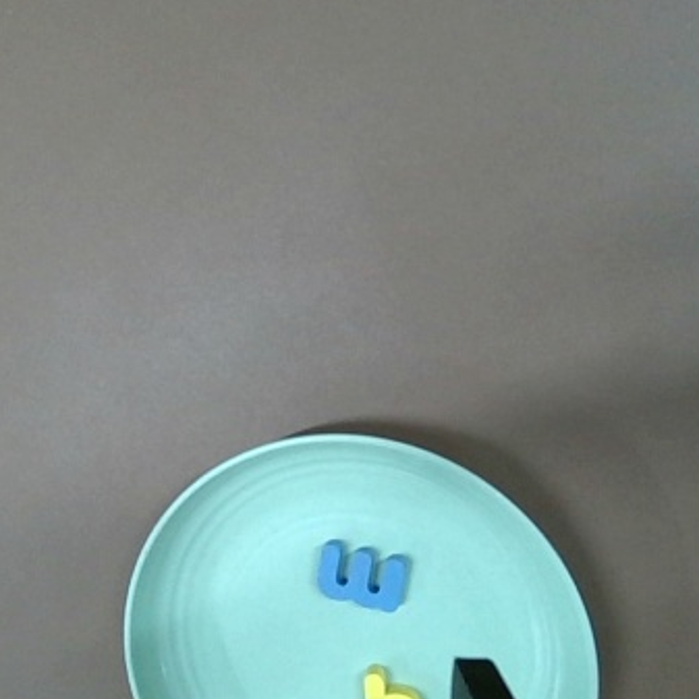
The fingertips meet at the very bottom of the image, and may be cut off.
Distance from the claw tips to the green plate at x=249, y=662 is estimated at 0.22 m.
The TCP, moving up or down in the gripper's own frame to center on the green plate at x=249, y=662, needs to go 0.08 m down.
